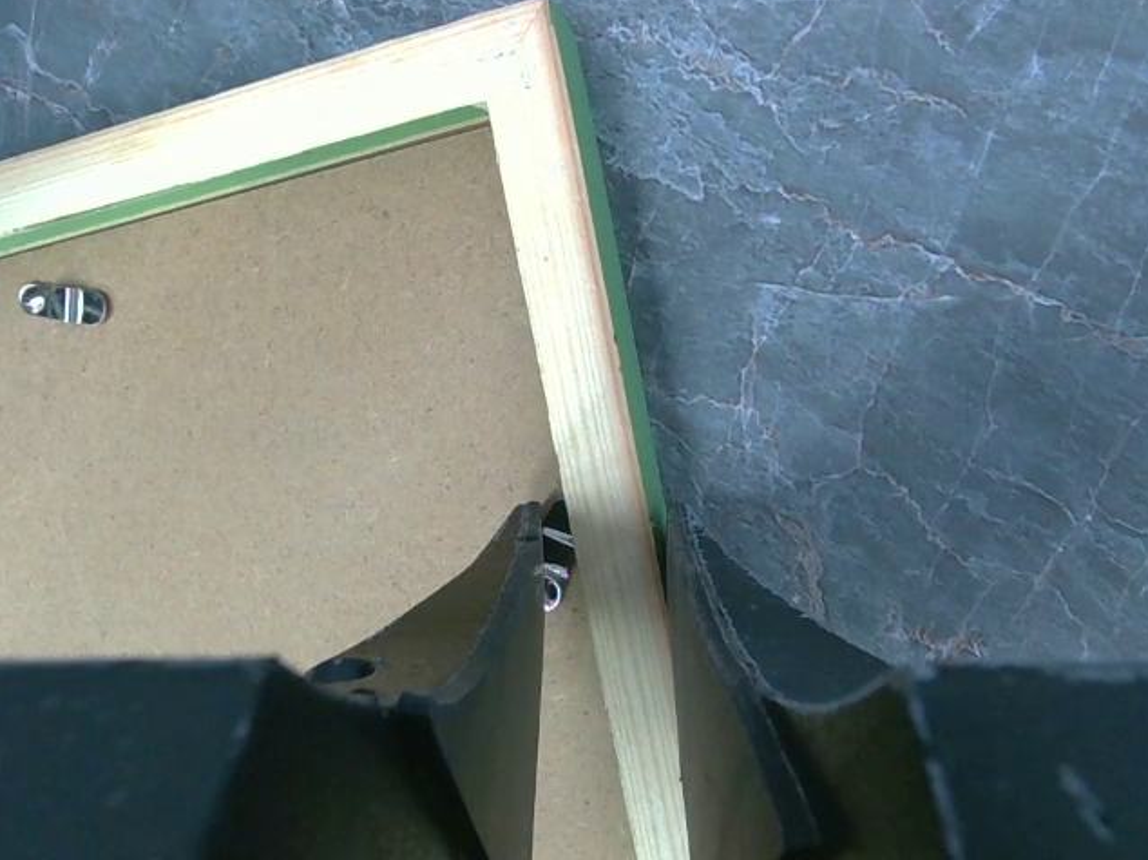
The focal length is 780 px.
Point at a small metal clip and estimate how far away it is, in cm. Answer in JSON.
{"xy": [64, 303], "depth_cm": 16.8}
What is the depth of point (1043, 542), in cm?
14.7
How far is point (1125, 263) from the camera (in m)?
0.14
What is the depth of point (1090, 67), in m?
0.14
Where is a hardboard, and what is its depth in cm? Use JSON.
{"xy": [196, 478], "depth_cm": 16.8}
